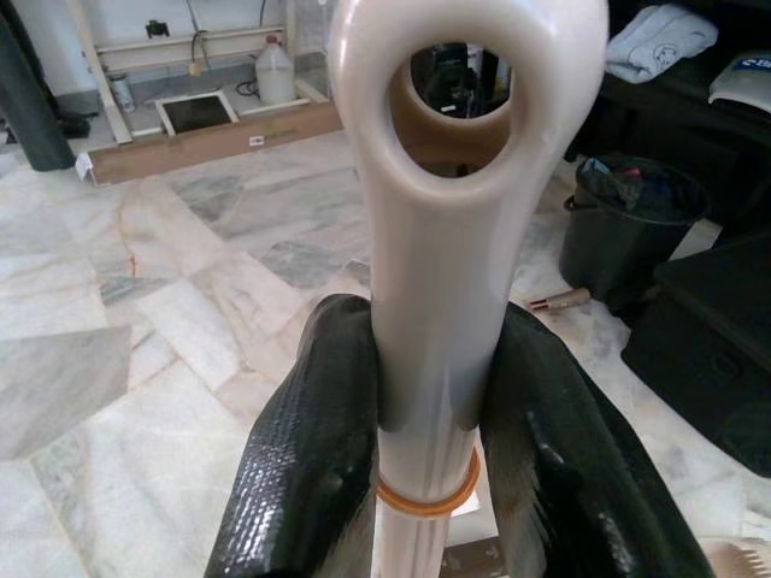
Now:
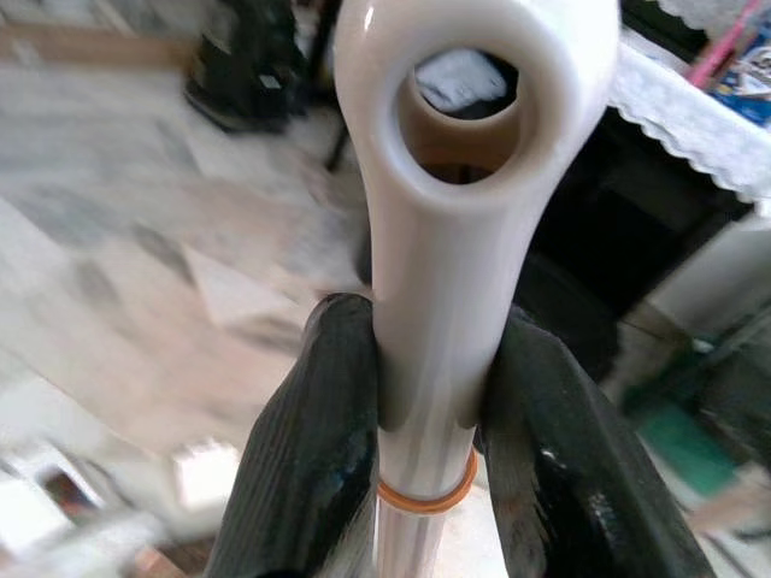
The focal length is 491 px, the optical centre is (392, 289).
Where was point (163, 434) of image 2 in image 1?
hidden
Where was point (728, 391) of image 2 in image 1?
out of view
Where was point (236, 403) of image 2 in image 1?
hidden
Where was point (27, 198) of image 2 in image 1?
[266, 252]
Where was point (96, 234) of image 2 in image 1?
[319, 274]
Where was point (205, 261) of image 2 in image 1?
hidden
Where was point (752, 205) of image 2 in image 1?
out of view
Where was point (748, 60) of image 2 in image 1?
out of view
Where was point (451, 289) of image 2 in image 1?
moved
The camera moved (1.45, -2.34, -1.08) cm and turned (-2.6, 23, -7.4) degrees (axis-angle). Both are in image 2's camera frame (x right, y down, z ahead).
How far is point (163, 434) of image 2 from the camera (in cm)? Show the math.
In image 1: hidden, so can't triangulate
Depth: about 84.1 cm
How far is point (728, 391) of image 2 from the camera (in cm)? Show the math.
In image 1: out of view, so can't triangulate
Depth: about 95.9 cm
